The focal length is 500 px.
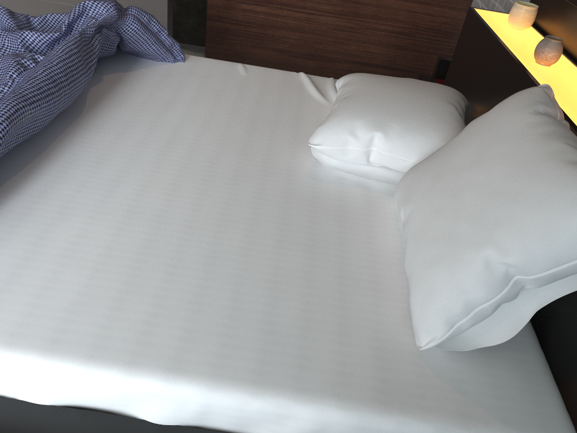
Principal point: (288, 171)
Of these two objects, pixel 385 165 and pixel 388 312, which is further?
pixel 385 165

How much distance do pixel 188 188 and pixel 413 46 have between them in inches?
84.7

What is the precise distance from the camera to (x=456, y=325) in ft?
2.96

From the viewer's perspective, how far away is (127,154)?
4.46 ft

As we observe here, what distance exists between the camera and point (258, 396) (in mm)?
825

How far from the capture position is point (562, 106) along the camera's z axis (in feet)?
3.88

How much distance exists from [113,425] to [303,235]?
0.55 metres

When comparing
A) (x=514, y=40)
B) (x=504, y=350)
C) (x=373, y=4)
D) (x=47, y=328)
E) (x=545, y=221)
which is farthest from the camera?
(x=373, y=4)

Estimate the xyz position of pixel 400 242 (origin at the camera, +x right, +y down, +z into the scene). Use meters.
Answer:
(0.27, 0.17, 1.20)

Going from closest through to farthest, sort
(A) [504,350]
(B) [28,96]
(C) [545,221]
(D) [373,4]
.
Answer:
(C) [545,221], (A) [504,350], (B) [28,96], (D) [373,4]

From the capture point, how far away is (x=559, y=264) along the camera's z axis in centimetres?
81

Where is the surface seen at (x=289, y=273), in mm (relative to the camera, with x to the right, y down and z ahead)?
(2, 216, 1066)

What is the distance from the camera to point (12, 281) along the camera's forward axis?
95 centimetres

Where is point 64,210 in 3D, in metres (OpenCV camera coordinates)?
(-0.51, 0.09, 1.13)

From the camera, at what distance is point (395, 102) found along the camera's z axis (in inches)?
56.8

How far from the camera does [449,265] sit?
905 millimetres

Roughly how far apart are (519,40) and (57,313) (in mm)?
1540

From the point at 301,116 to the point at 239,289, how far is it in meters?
0.82

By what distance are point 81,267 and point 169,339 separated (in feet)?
0.84

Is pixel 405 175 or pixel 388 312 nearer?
pixel 388 312

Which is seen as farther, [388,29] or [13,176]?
[388,29]

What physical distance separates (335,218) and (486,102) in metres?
0.72

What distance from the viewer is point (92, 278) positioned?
98cm
